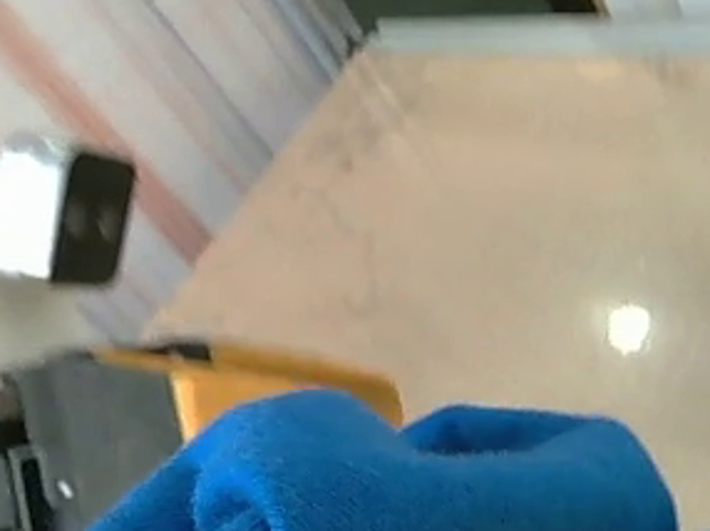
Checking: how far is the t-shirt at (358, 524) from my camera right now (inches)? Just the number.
3.0

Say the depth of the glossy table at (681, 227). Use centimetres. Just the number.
61.1

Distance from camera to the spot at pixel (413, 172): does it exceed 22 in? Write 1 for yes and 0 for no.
1

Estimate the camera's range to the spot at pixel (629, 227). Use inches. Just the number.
24.9

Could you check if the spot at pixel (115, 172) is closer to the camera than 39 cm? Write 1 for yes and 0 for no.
1

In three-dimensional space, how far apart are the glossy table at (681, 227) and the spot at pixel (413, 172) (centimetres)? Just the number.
22.4

